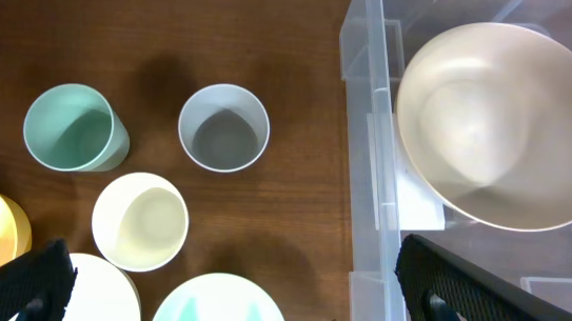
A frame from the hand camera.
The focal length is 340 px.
Query: If the white cup at (222, 126) drifted to the right in the image, would it gain clearance from the green cup at (75, 134)?
Result: yes
Query: Turned upside down, would this picture show the green cup at (75, 134) on the gripper's left?
Result: no
